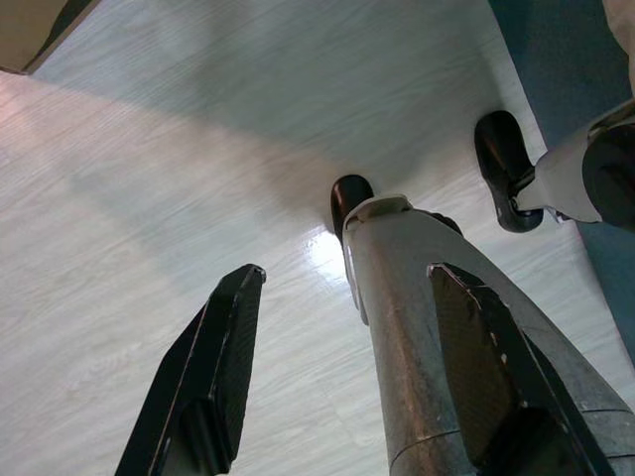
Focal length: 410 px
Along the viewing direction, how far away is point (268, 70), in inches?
23.2 inches.
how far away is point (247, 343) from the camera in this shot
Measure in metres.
0.094 metres.
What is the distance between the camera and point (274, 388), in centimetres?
68.5 centimetres.
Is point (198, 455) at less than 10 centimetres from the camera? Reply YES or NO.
YES.
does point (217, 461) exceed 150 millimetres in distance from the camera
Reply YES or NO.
NO.
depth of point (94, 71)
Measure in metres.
0.588 metres.
